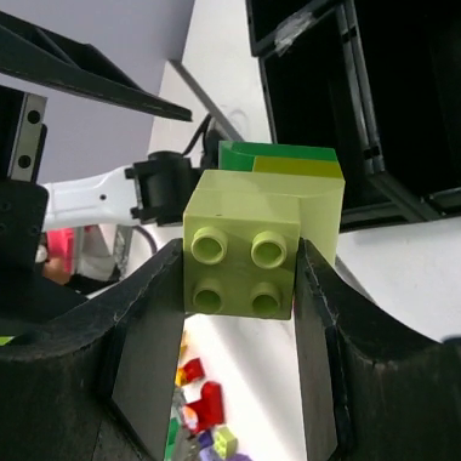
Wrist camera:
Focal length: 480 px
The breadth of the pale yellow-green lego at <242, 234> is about 3.2 centimetres.
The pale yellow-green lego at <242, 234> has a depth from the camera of 13.4 centimetres.
